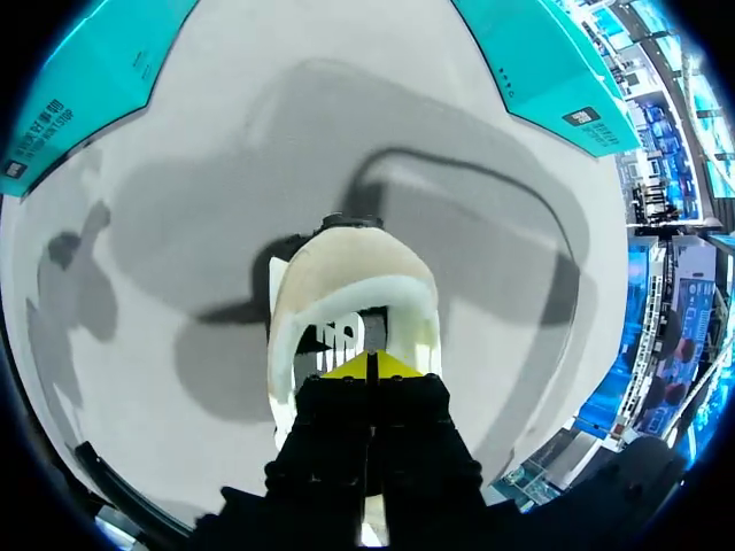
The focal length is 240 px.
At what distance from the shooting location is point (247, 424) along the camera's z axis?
0.16m

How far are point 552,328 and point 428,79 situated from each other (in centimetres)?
35.6

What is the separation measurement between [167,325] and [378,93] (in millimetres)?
270

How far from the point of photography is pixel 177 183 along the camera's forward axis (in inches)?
5.43

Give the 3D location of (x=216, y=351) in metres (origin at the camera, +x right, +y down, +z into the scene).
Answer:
(-0.121, 0.068, 0.152)

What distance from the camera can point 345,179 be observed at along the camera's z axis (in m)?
0.18

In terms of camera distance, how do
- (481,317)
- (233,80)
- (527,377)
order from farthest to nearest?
1. (527,377)
2. (481,317)
3. (233,80)

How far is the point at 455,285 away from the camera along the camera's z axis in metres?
0.21

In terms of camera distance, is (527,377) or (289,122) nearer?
(289,122)

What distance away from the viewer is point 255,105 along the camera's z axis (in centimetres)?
15.3

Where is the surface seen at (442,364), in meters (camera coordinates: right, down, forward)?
(0.066, 0.095, 0.211)

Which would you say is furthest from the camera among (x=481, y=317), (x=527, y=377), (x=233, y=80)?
(x=527, y=377)

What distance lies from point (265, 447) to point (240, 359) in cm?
9.5

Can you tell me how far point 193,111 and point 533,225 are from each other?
375mm

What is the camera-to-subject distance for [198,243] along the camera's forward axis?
0.482ft

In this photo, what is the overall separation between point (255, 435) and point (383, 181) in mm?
248

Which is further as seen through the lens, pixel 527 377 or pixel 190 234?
pixel 527 377

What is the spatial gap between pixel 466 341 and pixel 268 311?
18.2cm

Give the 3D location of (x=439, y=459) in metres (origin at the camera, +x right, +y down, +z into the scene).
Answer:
(0.018, 0.053, 0.049)

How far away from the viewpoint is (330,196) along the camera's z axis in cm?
17.6

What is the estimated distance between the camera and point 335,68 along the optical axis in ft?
0.56

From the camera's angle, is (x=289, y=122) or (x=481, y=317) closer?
(x=289, y=122)

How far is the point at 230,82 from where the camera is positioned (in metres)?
0.14
